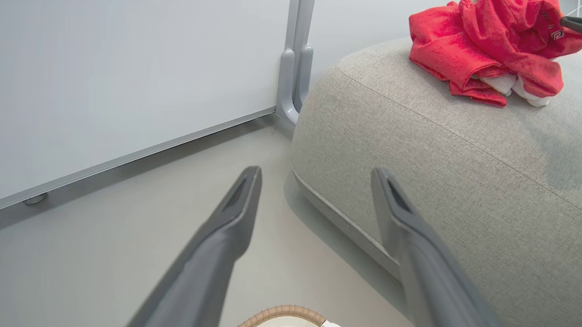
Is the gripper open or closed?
The gripper is open.
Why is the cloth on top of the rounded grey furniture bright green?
The cloth on top of the rounded grey furniture is red, not bright green.
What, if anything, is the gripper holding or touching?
The gripper is not holding or touching anything.
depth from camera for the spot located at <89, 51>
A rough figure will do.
Depth: 409mm.
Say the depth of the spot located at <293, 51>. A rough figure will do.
It's 692mm away.
